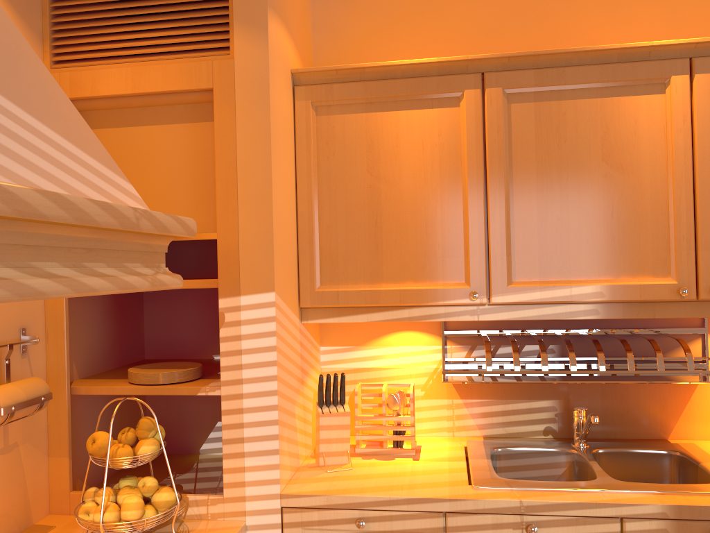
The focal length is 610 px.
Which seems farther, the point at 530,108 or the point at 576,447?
the point at 576,447

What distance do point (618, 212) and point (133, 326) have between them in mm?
1737

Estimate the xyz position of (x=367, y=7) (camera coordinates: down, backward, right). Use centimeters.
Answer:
(-96, -228, 4)

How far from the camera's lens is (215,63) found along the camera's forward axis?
173cm

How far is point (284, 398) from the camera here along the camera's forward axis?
1.78 m

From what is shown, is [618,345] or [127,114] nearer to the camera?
[127,114]

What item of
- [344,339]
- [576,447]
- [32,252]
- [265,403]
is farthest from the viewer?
[344,339]

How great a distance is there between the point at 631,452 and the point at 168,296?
68.6 inches

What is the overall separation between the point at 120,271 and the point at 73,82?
43.0 inches

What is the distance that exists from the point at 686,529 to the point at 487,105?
50.4 inches

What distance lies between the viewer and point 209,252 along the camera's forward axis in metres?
2.36

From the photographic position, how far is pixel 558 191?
187 cm

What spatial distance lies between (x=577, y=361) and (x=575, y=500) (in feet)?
2.17

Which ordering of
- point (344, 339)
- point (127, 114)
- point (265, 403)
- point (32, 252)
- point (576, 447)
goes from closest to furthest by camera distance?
point (32, 252) → point (265, 403) → point (127, 114) → point (576, 447) → point (344, 339)

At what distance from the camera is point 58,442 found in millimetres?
1802

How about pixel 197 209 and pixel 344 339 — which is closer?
pixel 197 209

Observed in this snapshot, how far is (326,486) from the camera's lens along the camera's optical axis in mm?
1753

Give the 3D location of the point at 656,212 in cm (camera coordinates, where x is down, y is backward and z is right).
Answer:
(-16, -183, 89)

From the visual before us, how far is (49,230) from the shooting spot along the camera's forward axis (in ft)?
2.59

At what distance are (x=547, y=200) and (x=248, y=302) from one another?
0.95 meters

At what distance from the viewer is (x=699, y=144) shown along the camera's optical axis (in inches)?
70.8

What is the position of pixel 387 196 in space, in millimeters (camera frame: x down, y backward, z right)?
(-220, -1942, 102)

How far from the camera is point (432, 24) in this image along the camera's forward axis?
88.3 inches
